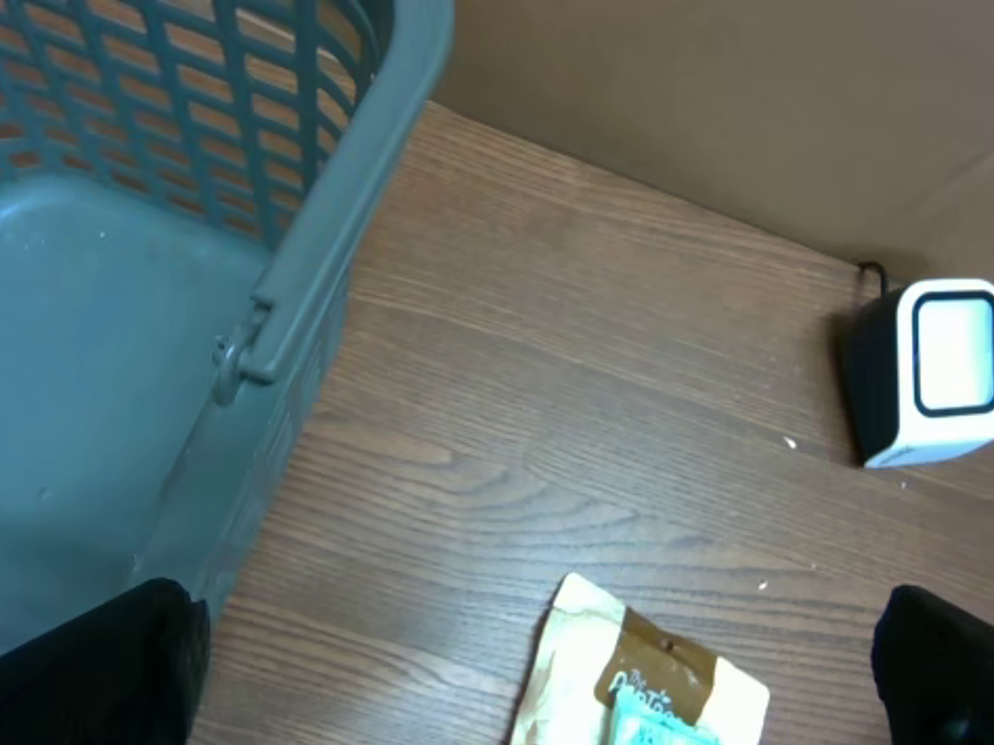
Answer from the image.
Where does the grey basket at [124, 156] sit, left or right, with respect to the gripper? Left
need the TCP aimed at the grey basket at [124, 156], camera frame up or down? Up
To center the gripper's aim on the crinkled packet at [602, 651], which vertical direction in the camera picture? Down
